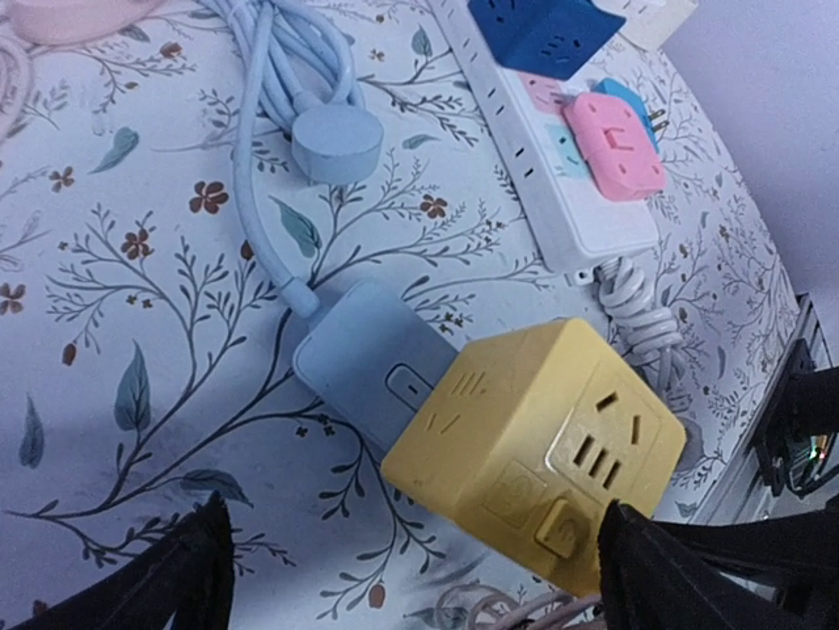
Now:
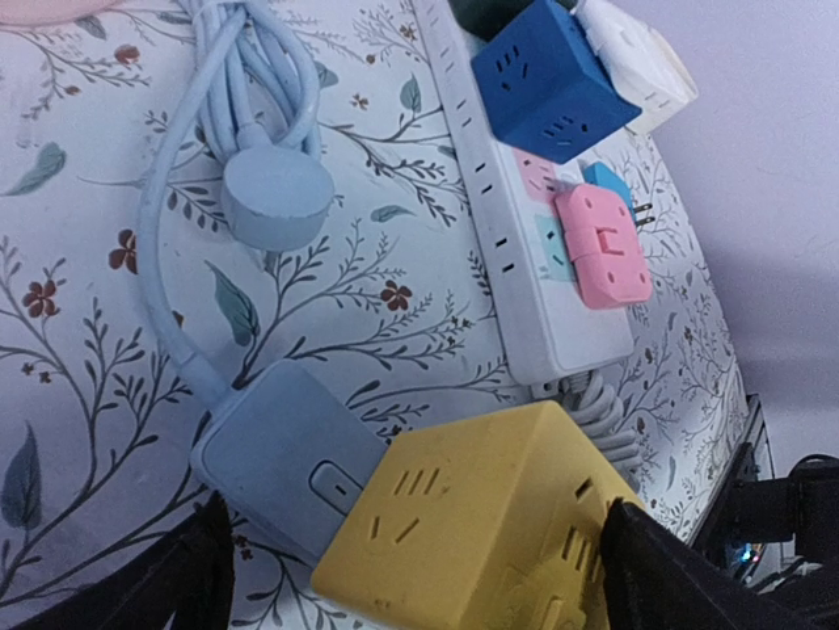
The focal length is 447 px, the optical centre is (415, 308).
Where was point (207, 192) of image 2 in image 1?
[262, 144]
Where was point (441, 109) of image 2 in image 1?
[450, 51]
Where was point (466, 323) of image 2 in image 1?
[499, 225]
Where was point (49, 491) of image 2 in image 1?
[156, 394]
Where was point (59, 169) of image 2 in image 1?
[135, 146]
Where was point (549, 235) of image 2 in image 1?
[561, 140]
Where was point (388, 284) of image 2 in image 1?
[425, 197]
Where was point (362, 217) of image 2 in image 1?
[395, 146]
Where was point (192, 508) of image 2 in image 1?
[279, 394]
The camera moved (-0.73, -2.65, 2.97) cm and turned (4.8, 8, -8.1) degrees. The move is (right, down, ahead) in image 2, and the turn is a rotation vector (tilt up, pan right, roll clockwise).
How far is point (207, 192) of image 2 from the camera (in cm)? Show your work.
Same point in image 1: (262, 144)
Lens distortion: too large to triangulate
Estimated depth ~ 15.1 cm
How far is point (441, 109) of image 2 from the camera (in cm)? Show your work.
Same point in image 1: (450, 51)
Lens distortion: too large to triangulate
Estimated depth ~ 24.1 cm
